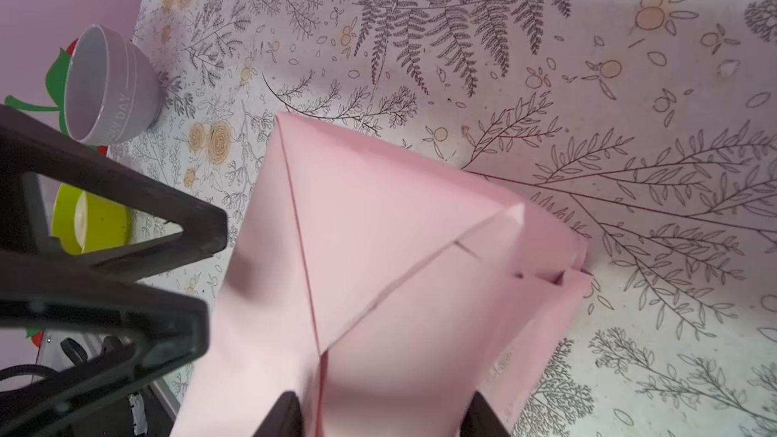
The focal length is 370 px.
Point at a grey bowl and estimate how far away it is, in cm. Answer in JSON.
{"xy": [111, 81], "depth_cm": 35.1}
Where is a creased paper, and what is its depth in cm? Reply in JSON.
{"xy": [403, 254], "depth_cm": 7.9}
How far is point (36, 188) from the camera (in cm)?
12.1
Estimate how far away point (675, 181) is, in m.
0.158
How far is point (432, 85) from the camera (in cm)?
22.7
